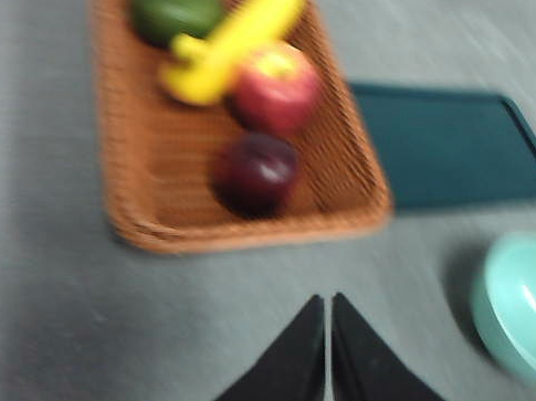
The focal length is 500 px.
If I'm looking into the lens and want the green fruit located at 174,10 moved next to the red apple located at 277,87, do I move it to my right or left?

Left

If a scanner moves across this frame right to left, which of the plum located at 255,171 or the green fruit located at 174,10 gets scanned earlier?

The plum

